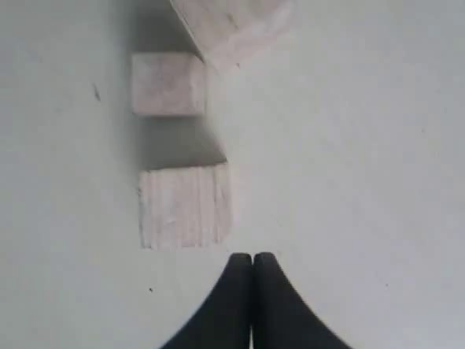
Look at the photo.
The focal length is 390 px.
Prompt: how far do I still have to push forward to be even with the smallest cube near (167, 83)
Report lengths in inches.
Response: About 5.7 inches, forward only.

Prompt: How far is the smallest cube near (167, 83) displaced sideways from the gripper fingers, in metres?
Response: Looks like 0.050 metres to the left.

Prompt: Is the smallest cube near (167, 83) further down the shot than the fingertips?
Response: No.

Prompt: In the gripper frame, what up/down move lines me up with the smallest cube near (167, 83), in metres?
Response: The gripper should go 0.040 metres up.

